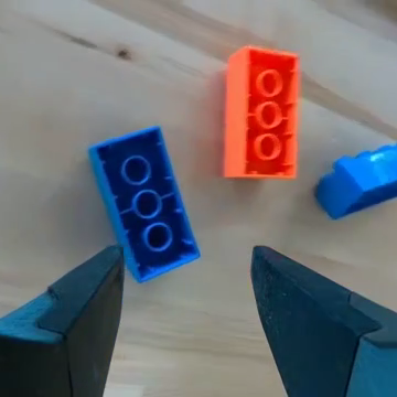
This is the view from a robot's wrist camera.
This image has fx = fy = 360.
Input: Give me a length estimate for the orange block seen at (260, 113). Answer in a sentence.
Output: I'd guess 64 mm.
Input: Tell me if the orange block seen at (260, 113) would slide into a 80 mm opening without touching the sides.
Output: Yep.
